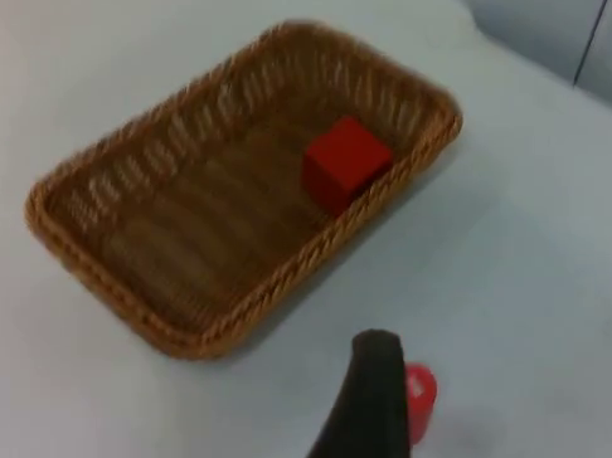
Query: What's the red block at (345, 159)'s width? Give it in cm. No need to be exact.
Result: 7 cm.
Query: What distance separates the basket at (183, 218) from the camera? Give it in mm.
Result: 598 mm.
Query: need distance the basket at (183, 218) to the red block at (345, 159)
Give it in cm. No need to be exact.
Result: 14 cm.
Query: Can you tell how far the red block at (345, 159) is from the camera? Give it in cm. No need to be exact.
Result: 57 cm.
